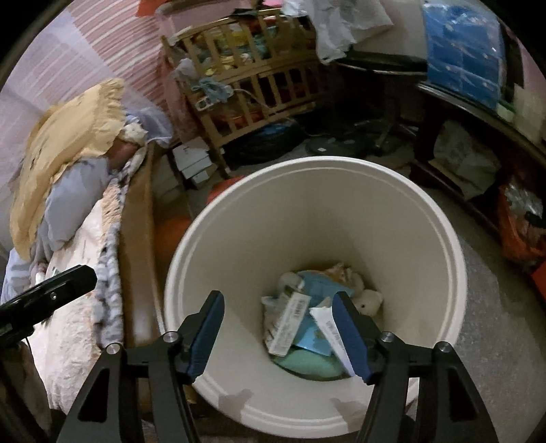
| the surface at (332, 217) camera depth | 288 millimeters |
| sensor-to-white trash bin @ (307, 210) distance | 283 millimeters |
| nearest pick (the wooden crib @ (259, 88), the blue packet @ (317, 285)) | the blue packet |
